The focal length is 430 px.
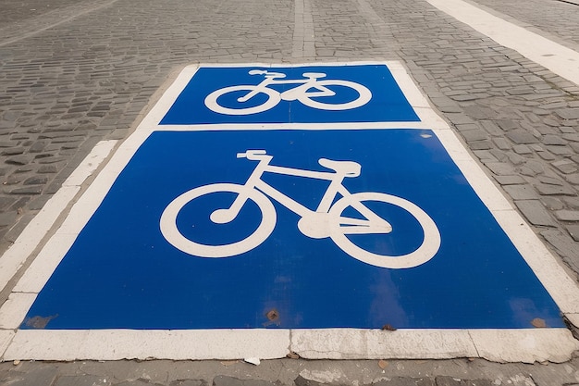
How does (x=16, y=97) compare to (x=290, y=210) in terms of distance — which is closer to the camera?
(x=290, y=210)

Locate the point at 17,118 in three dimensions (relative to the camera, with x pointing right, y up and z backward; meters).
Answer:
(-3.70, 1.02, -5.85)

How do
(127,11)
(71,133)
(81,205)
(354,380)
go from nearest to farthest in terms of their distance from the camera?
(354,380) → (81,205) → (71,133) → (127,11)

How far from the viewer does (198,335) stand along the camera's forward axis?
2.73 meters

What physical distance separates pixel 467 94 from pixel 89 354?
18.6 ft

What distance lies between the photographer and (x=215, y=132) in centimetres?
529

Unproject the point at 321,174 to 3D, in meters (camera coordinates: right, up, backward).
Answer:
(0.32, 0.18, -4.29)

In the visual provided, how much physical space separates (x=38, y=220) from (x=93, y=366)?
6.07 ft

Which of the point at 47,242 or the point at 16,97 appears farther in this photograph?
the point at 16,97

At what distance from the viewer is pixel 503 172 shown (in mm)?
4301

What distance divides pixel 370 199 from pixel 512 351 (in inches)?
67.5

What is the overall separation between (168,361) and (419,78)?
5.83 m

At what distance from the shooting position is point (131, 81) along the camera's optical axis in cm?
702

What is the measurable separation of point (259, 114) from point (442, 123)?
92.5 inches

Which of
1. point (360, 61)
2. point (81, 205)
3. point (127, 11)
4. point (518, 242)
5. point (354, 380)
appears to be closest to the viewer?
point (354, 380)

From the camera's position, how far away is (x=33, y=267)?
10.9 feet

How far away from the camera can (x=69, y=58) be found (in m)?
8.29

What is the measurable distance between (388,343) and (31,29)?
1204 centimetres

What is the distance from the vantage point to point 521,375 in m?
2.42

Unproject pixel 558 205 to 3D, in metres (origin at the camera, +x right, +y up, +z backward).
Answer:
(2.36, -0.11, -3.79)

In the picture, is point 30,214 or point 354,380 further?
point 30,214

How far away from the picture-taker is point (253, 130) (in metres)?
5.32

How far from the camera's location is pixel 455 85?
6.49 meters
